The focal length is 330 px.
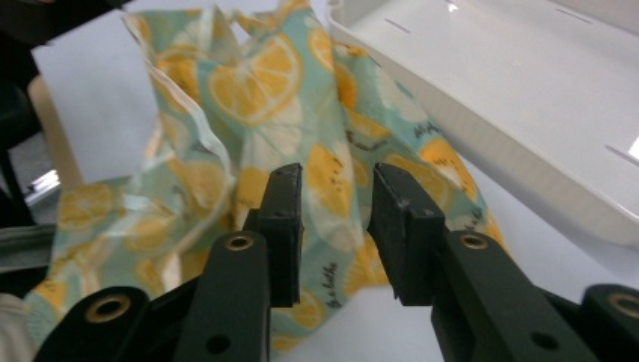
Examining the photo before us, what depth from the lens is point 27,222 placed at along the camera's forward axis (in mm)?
366

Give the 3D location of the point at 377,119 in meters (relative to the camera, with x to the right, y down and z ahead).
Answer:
(0.033, -0.034, 0.183)

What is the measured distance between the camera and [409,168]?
0.19 m

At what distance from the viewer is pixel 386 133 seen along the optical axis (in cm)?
18.3

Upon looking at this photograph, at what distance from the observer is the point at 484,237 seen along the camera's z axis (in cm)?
7.3

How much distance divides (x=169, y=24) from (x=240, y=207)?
0.13 m

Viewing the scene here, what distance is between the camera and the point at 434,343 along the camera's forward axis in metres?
0.20

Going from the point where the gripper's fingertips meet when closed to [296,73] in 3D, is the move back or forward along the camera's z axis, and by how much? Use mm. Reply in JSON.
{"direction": "forward", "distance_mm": 31}

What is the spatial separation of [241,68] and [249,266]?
0.363 ft

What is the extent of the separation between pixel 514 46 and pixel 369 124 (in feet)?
0.73

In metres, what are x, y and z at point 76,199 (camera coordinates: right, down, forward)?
(-0.200, 0.016, 0.268)

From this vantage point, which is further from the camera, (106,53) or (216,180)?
(106,53)

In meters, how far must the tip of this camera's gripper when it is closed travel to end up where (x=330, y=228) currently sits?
0.03

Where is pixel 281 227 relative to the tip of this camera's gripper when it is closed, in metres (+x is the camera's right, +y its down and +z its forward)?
(-0.017, 0.004, -0.038)

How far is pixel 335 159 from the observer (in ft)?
0.46

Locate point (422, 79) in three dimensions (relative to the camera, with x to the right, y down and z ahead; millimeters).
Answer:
(82, -80, 258)

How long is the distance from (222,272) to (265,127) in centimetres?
9.0

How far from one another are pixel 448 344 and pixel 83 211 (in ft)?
0.95

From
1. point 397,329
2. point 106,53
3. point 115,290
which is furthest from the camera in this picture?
point 106,53

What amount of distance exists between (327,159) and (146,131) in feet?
0.86

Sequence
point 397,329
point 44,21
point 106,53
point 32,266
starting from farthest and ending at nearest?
point 106,53 > point 32,266 > point 397,329 > point 44,21

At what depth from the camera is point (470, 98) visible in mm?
285

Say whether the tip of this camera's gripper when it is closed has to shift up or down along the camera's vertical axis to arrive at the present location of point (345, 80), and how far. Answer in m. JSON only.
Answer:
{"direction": "up", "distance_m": 0.062}

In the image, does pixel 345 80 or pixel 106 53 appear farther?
pixel 106 53

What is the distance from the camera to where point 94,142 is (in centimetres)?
33.5

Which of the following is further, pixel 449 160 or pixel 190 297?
pixel 449 160

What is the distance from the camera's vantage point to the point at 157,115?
34.0cm
